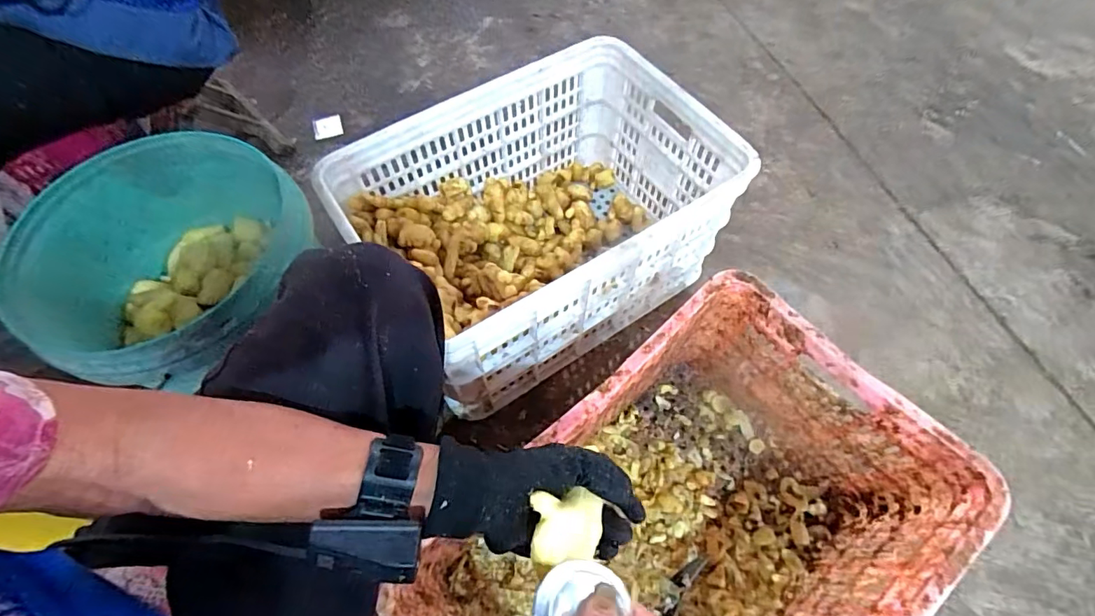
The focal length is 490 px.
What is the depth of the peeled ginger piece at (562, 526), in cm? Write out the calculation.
Endpoints: (575, 486), (574, 560)
True span: about 5.4 cm
Span in pixels = sqrt((575 - 574)^2 + (560 - 486)^2) = 74 px
Distance from the camera = focal length * true span / span in pixels = 490 * 5.4 / 74 = 35.8 cm
